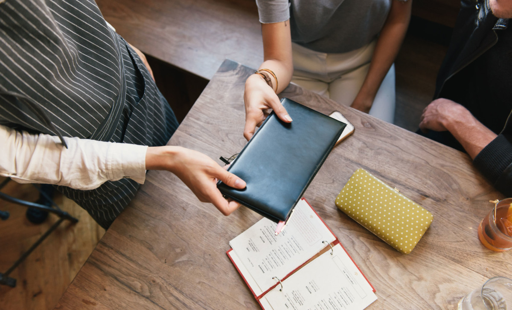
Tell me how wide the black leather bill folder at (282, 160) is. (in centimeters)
12.2cm
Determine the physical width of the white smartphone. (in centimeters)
5.6cm
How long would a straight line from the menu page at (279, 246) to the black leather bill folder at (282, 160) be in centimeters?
16.7cm
